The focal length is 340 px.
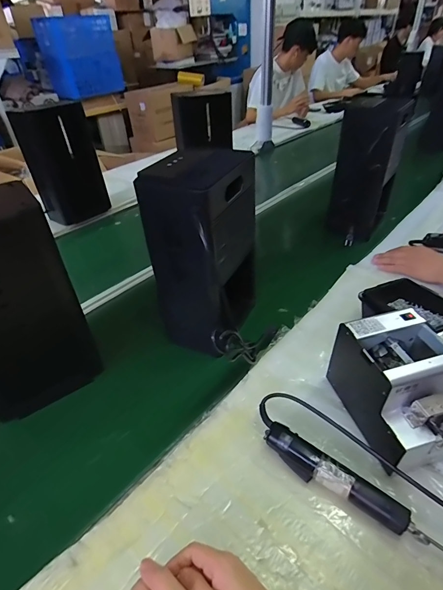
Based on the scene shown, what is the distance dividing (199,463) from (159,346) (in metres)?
0.298

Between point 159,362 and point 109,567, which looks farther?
point 159,362

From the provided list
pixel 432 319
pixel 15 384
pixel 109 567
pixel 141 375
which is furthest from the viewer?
pixel 141 375

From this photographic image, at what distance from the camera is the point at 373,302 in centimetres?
66.0

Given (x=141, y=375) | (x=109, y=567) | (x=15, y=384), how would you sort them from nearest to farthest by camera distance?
(x=109, y=567), (x=15, y=384), (x=141, y=375)

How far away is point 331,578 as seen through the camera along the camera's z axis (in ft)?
1.296

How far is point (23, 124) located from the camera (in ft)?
3.302

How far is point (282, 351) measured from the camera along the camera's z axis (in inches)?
25.76

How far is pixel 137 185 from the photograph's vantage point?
0.529 meters

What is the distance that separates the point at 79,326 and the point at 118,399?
21.8 centimetres

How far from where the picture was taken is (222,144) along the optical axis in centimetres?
129.5

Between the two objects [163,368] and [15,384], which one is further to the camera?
[163,368]

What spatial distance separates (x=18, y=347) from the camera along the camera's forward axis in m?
0.535

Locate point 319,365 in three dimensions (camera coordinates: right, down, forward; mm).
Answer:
(184, 131, 637)

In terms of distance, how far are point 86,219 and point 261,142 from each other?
1.063m

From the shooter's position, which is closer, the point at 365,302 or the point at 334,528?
the point at 334,528

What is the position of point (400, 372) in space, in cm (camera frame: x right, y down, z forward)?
(23.4, 10.2, 44.4)

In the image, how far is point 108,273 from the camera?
43.83 inches

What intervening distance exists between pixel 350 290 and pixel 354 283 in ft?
0.088

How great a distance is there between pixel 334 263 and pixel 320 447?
0.684 metres

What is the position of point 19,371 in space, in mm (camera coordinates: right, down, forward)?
(-326, 123, 552)

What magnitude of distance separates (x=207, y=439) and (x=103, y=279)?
0.722 m

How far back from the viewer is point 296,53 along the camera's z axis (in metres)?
2.350
